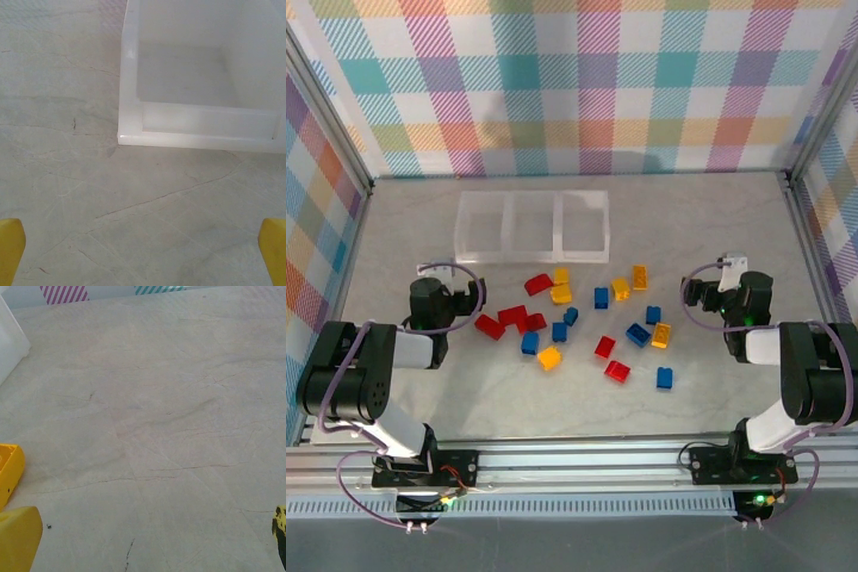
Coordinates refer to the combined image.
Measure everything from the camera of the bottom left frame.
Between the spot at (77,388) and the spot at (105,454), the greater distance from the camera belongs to the spot at (77,388).
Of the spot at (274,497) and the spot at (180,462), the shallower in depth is the spot at (274,497).
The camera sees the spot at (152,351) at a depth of 27.9 cm.
